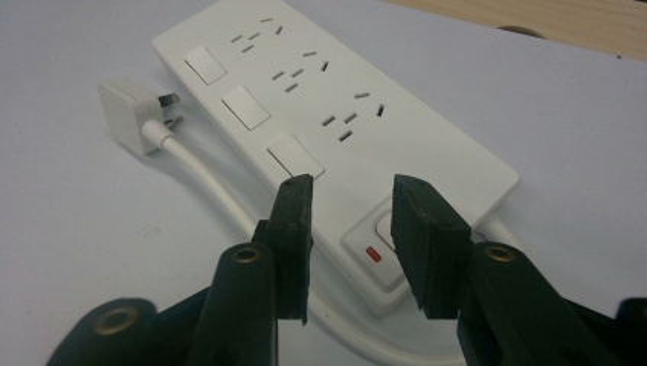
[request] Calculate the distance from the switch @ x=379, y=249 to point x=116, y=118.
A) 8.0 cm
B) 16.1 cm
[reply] B
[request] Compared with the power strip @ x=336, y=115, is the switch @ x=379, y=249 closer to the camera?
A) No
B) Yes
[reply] B
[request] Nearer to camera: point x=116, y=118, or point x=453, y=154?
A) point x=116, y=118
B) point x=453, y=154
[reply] B
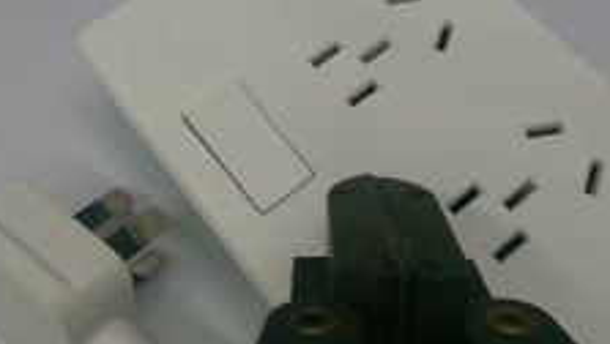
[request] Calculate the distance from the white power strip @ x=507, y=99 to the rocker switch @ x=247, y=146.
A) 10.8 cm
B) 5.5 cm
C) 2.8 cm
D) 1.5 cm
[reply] B
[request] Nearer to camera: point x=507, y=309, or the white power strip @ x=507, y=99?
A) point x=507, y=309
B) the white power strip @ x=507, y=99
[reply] A
